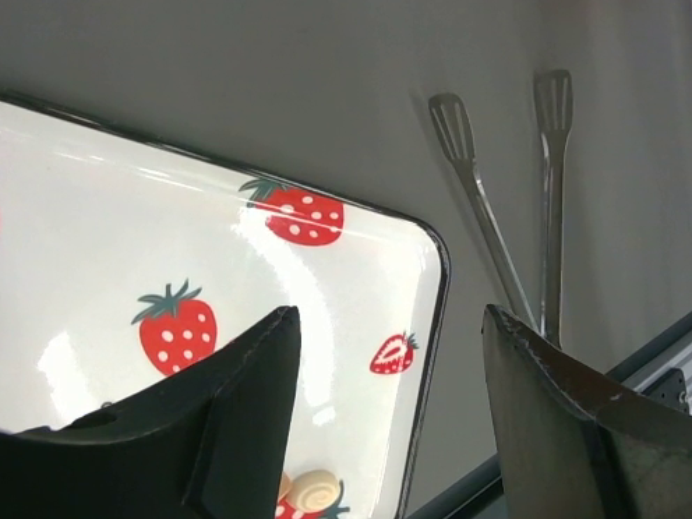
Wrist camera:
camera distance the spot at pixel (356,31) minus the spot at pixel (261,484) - 29 cm.
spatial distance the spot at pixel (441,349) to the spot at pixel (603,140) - 29 cm.
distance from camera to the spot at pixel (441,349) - 45 cm.
